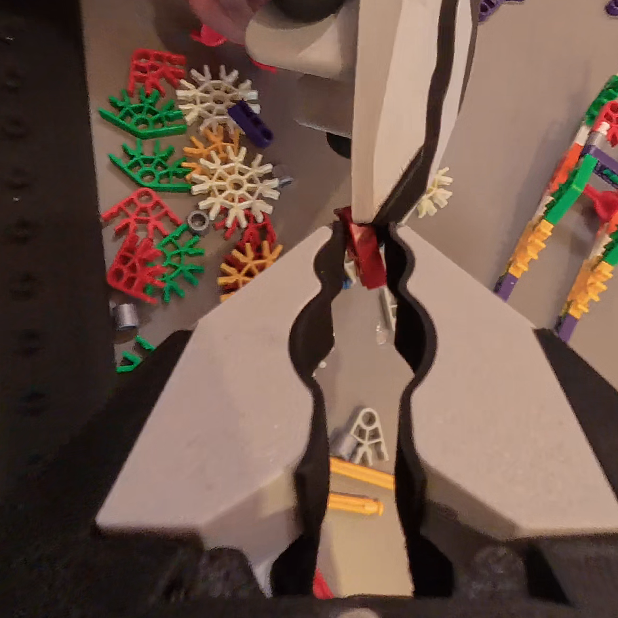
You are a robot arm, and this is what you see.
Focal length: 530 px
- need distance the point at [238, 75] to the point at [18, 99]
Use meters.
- Around 0.097 meters.
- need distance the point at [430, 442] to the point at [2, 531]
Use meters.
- Around 0.054 meters.
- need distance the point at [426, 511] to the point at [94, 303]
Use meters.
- Around 0.178 meters.
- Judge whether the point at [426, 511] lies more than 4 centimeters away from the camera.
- Yes.
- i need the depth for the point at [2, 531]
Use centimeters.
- I'd estimate 6.9 centimeters.
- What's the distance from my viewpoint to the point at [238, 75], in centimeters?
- Roughly 26.2 centimeters.
